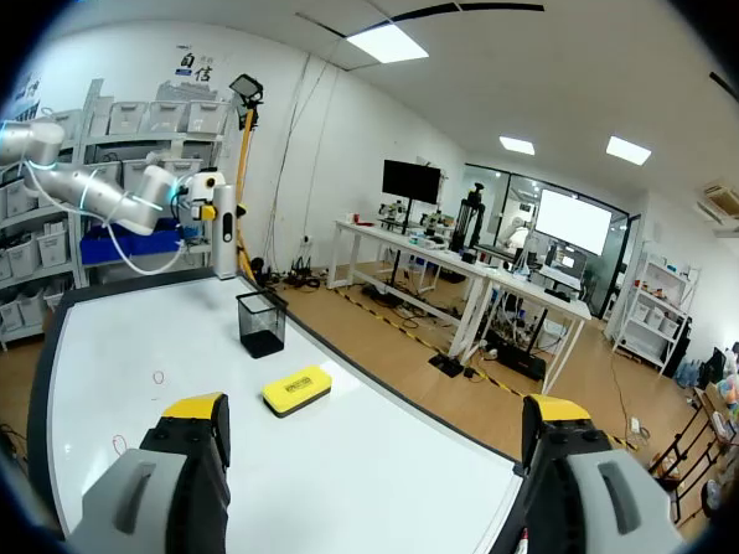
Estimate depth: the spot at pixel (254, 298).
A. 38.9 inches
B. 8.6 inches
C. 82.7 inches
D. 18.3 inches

D

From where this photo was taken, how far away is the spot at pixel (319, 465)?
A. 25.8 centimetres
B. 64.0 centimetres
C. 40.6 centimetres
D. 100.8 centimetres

A

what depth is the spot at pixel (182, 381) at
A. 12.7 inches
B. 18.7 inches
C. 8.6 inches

A

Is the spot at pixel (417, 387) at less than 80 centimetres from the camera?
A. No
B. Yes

A

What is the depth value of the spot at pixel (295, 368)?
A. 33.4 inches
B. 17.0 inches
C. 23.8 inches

B

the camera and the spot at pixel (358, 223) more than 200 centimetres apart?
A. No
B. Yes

B

